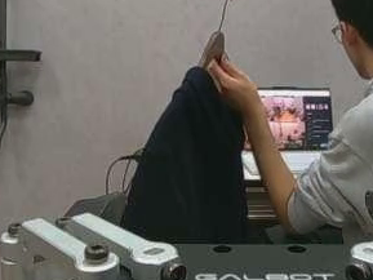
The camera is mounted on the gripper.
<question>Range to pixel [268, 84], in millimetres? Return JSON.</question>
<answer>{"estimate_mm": 1923}</answer>
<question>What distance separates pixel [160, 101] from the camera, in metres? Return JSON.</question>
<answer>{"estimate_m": 1.946}</answer>
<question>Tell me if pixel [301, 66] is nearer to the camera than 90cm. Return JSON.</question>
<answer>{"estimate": false}</answer>
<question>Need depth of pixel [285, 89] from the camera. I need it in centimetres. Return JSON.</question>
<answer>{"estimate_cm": 176.3}</answer>
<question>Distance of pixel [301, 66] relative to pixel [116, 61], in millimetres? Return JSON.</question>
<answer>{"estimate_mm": 710}</answer>
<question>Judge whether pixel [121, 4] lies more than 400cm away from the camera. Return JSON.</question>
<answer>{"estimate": false}</answer>
